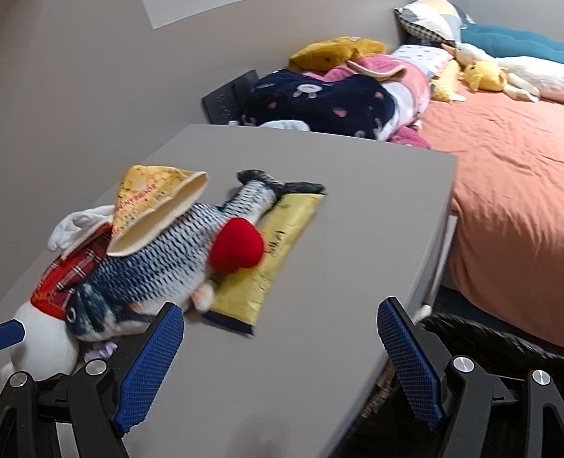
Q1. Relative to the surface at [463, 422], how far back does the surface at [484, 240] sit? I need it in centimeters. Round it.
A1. 58 centimeters

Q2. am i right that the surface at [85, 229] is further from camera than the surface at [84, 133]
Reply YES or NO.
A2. NO

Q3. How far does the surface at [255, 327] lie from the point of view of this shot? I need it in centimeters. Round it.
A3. 22 centimeters

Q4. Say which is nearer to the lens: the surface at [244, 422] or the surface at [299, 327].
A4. the surface at [244, 422]

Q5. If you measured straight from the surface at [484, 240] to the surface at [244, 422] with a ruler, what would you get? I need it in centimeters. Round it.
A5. 70 centimeters

